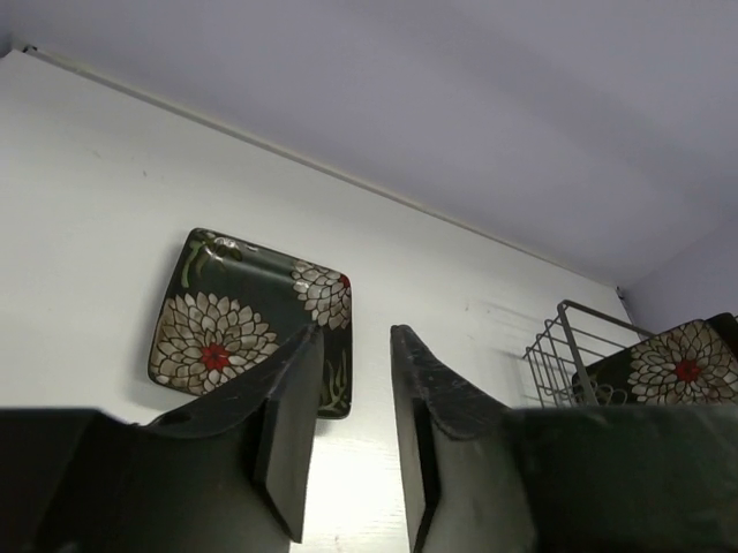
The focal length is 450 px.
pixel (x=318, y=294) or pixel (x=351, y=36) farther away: Pixel (x=351, y=36)
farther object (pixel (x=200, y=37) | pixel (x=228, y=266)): Pixel (x=200, y=37)
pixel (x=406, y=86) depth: 25.4 inches
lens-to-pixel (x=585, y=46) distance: 24.0 inches
